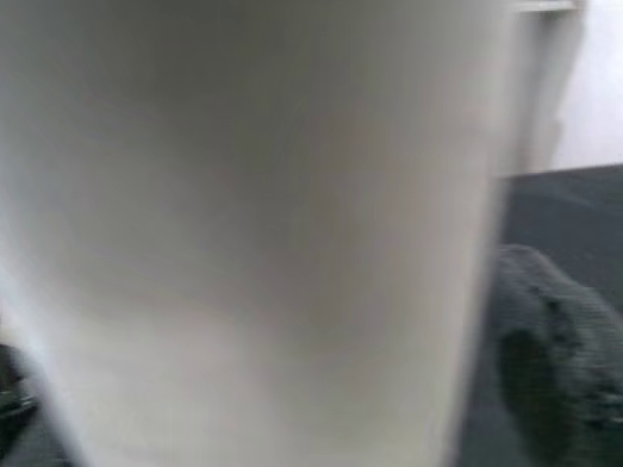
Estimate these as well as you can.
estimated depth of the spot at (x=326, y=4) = 4.4 cm
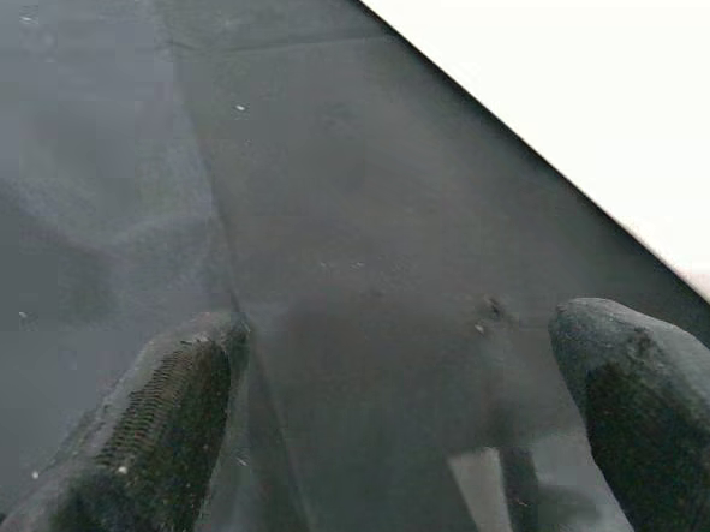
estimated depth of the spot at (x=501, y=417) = 12.3 cm
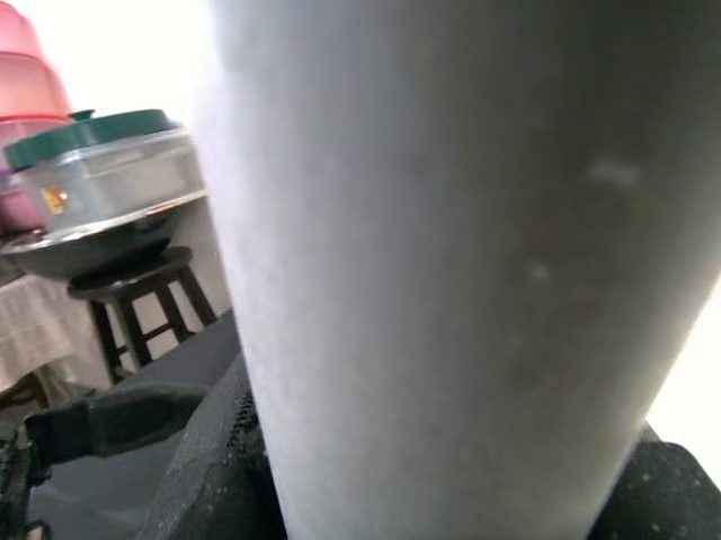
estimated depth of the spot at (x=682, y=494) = 6.3 cm
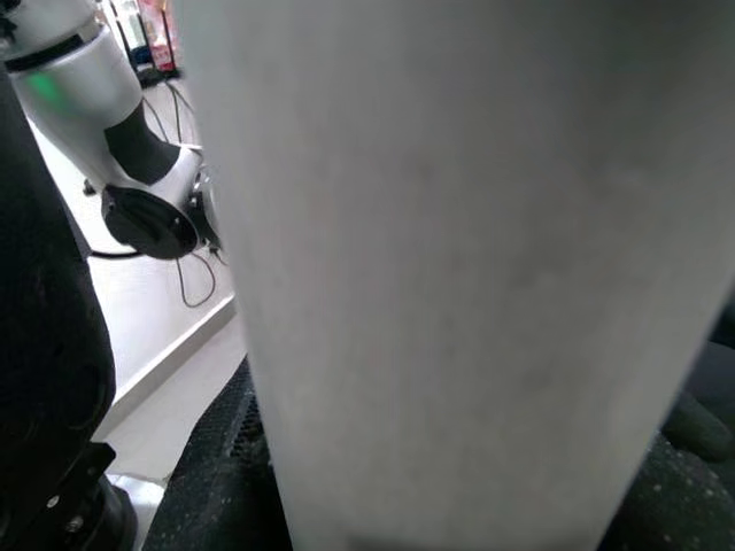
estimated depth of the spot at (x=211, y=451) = 6.4 cm
